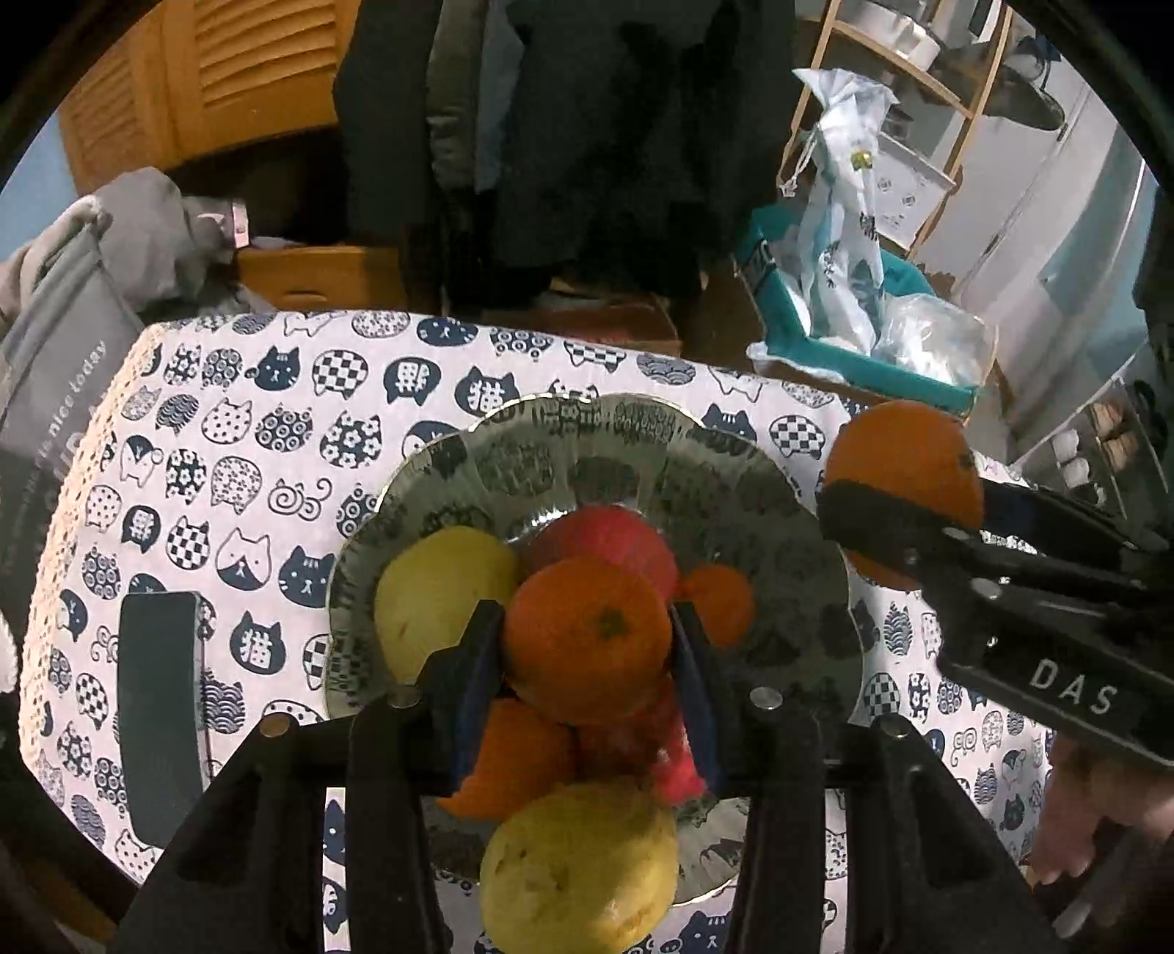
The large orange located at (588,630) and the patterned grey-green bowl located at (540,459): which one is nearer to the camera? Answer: The large orange is the nearer one.
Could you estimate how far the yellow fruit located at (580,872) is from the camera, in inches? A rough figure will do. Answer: 4 in, roughly.
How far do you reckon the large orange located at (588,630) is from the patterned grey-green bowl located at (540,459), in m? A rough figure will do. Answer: Close to 0.18 m.
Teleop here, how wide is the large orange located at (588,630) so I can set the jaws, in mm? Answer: My estimate is 39 mm.
